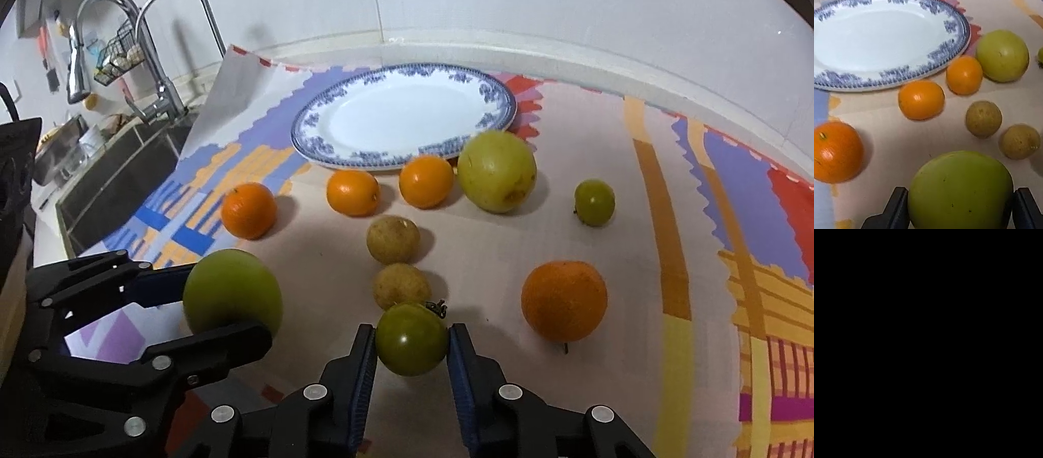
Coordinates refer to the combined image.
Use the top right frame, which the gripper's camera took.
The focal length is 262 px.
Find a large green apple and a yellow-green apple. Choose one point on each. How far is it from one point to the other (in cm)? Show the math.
Large green apple: at (960, 204), depth: about 9.4 cm
Yellow-green apple: at (1003, 56), depth: about 22.1 cm
Difference in the image plane: about 9.8 cm
Depth difference = 22.1 - 9.4 = 12.7 cm
Distance = sqrt(difference in the image plane^2 + depth difference^2) = sqrt(9.8^2 + 12.7^2) = 16.0 cm
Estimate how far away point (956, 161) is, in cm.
10.6
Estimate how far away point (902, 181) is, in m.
0.169
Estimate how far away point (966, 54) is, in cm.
27.5
